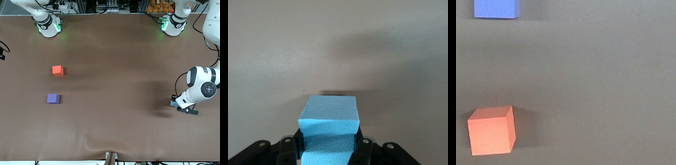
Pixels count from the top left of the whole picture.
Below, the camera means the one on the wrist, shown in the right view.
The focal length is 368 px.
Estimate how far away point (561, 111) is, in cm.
63.2
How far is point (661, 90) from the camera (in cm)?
62.3
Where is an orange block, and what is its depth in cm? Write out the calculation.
Pixel: (491, 131)
Edges: (489, 108), (494, 153)
Size in pixels = √((494 − 489)² + (153 − 108)²) = 45 px
True size ≈ 7.5 cm
Distance from the camera = focal length × true size / size in pixels = 368 × 7.5 / 45 = 61.3 cm
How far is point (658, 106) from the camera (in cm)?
62.8
